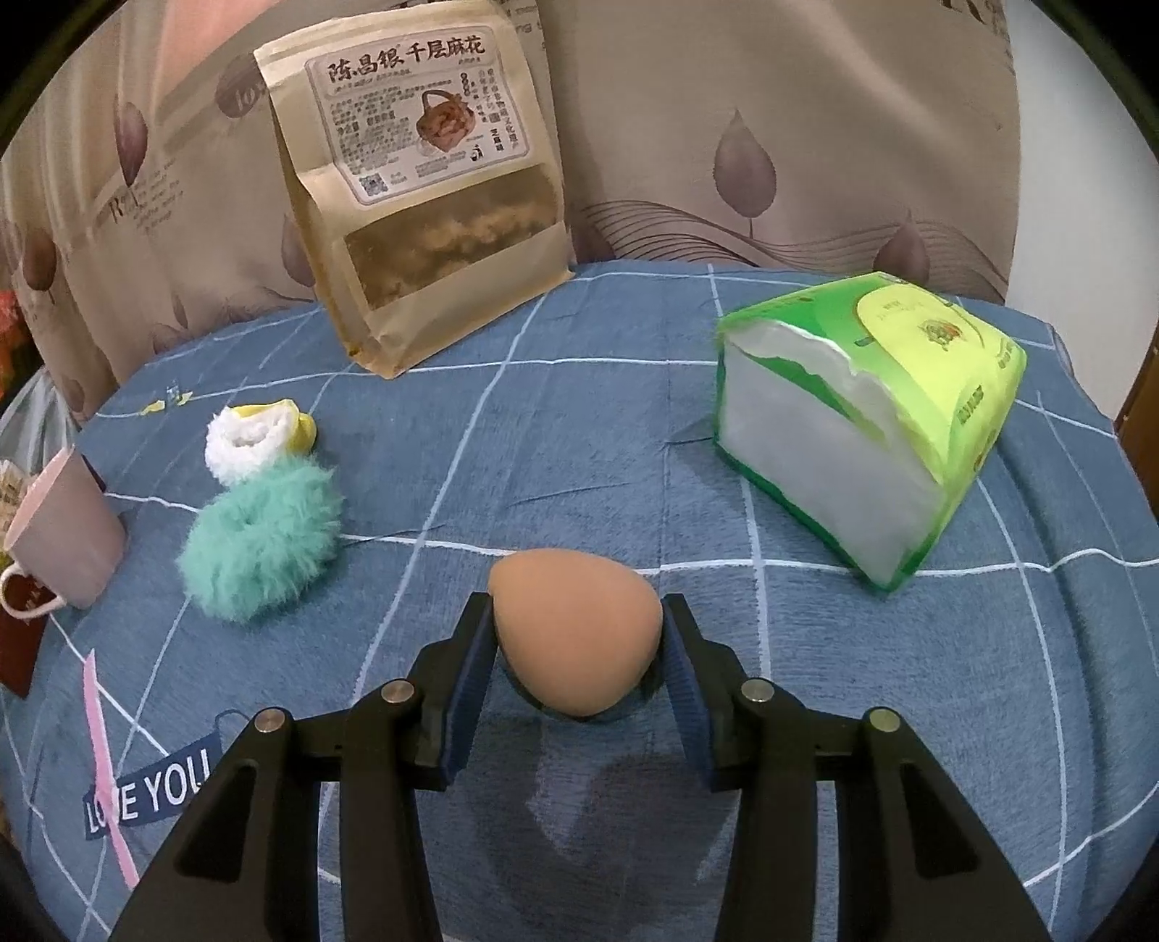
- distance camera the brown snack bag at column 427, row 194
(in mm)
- Looks like 207 mm.
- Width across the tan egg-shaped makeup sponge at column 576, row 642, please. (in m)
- Roughly 0.04 m.
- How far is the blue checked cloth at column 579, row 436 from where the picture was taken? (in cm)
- 19 cm or so.
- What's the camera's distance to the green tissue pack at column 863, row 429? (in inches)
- The depth is 4 in.
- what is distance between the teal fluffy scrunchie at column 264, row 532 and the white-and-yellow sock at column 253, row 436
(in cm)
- 5 cm or so.
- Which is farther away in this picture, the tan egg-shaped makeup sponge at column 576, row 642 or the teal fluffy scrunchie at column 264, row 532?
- The teal fluffy scrunchie is deeper.
